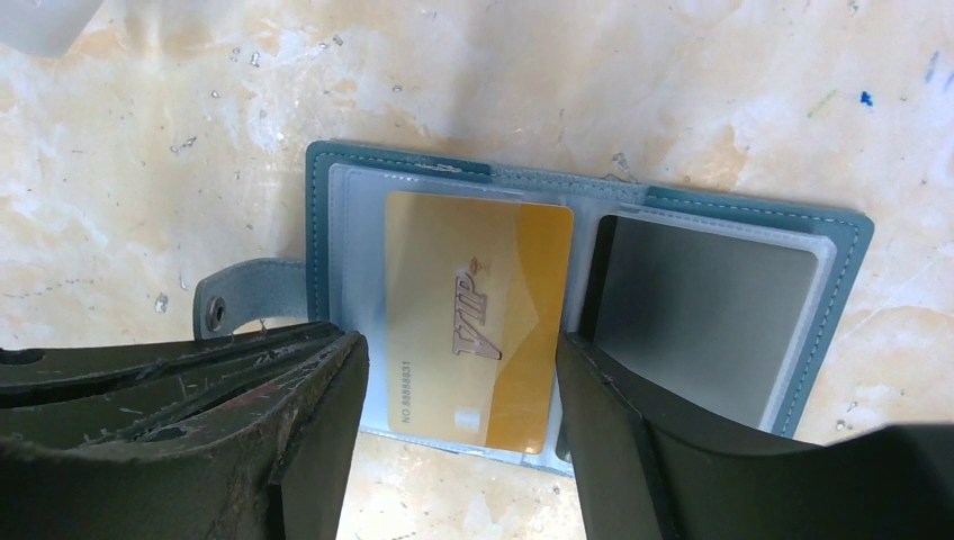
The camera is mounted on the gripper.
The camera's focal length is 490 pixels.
Prompt: A hand reaching in from which edge of the photo is more likely to knock the card holder at [710, 276], right or left?
a. left
b. right
Response: b

Prompt: Splitting the photo down the middle, which half would be wrong to throw away if the part of the card holder at [710, 276] is needed, right or left?
a. left
b. right
Response: b

